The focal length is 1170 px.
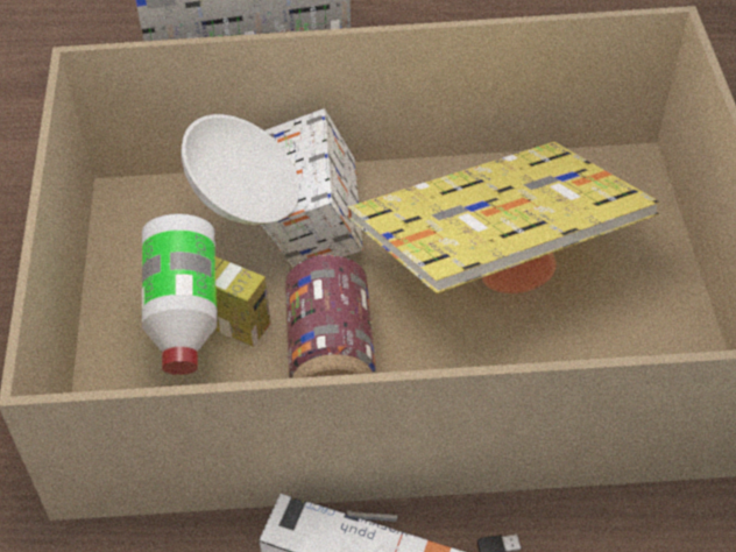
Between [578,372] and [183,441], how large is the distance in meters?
0.297

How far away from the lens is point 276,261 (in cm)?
113.3

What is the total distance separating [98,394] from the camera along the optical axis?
835 mm

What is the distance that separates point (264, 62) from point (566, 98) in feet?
0.993

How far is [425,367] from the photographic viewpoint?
3.449 ft

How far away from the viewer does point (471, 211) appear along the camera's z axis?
104.3 centimetres

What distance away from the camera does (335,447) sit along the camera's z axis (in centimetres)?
90.4

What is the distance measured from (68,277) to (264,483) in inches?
10.83

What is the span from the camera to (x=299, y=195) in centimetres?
107.4

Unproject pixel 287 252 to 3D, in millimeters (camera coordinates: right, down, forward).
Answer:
(-76, -22, 1100)

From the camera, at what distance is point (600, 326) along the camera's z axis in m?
1.079

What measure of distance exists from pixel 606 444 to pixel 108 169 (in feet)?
1.907

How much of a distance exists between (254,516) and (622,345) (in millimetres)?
364

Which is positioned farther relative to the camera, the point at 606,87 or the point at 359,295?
the point at 606,87

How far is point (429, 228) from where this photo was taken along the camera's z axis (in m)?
1.022

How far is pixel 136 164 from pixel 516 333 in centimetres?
42.6

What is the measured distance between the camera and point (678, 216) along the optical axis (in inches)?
45.86

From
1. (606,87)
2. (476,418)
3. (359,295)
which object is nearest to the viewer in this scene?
(476,418)

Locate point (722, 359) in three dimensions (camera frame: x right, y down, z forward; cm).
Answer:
(25.3, 5.9, 84.9)

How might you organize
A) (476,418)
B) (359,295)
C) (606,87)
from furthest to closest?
1. (606,87)
2. (359,295)
3. (476,418)

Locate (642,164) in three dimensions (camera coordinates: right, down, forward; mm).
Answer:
(280, -114, 1211)
